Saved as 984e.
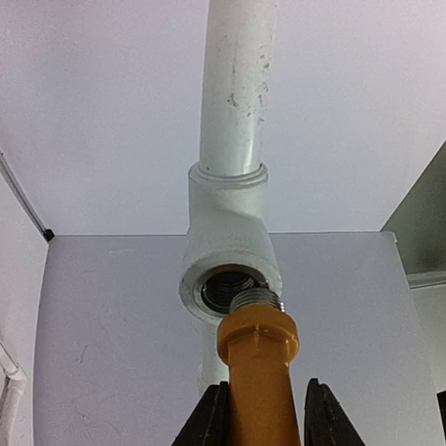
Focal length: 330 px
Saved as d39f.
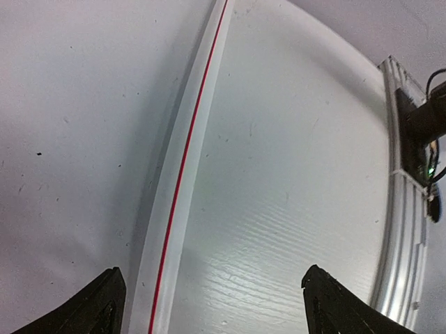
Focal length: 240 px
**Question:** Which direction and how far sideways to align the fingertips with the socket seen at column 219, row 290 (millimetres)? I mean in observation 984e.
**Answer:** 19 mm to the left, roughly.

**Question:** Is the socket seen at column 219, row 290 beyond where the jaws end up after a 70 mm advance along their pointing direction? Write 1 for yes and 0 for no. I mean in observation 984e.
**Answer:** 0

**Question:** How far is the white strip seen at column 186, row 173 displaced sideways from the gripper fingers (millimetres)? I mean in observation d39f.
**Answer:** Estimate: 25 mm to the left.

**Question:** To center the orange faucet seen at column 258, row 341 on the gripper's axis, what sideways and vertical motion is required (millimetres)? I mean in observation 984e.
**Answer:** Go 4 mm to the left and 12 mm up.

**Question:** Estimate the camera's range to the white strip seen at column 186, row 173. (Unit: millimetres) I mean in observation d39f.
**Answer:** 185 mm.

